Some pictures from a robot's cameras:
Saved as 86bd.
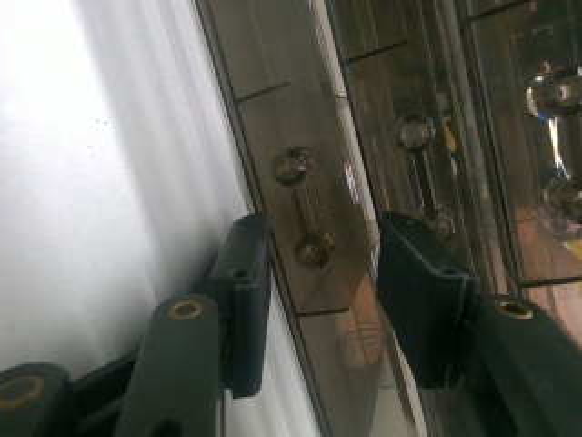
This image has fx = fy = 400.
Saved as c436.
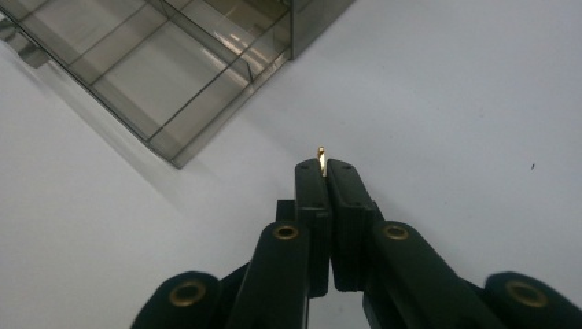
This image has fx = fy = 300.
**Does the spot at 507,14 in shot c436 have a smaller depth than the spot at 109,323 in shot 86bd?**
No

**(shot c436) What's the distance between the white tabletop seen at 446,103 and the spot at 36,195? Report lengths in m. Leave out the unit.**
0.231

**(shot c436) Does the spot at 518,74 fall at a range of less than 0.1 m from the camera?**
No

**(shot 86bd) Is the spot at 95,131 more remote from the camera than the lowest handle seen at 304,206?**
No

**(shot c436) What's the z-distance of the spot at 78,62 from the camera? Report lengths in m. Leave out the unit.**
0.182

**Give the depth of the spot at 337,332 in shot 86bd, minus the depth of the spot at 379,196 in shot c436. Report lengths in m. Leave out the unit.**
-0.034

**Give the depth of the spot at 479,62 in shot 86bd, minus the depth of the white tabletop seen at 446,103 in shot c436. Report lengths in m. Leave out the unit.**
-0.075

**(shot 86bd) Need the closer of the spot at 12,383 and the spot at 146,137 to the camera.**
spot at 12,383

